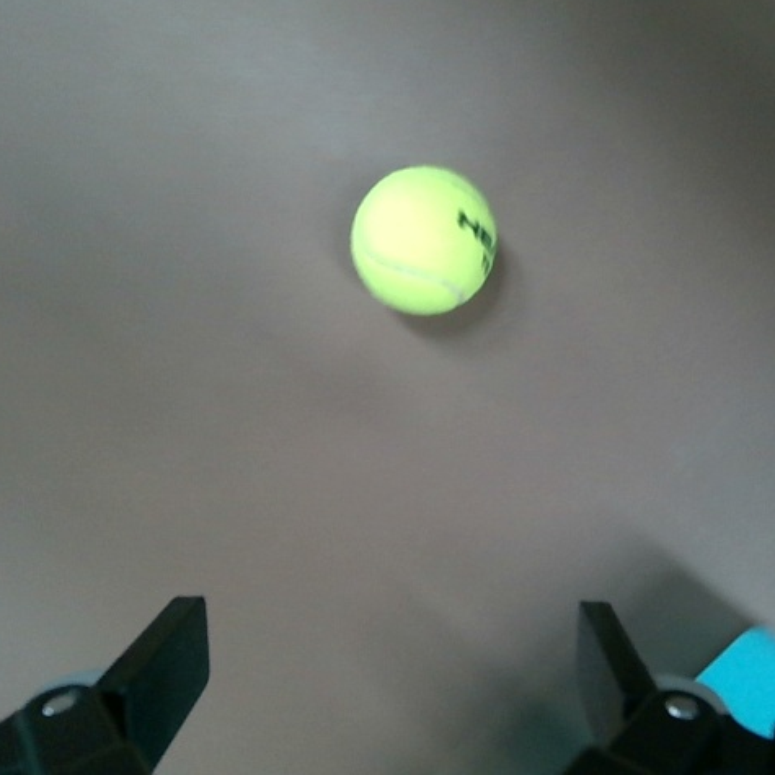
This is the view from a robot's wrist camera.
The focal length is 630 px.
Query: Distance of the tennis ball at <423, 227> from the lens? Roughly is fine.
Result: Seen from the camera, the tennis ball at <423, 227> lies at a depth of 27 cm.
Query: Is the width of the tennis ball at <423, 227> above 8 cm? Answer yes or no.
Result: No
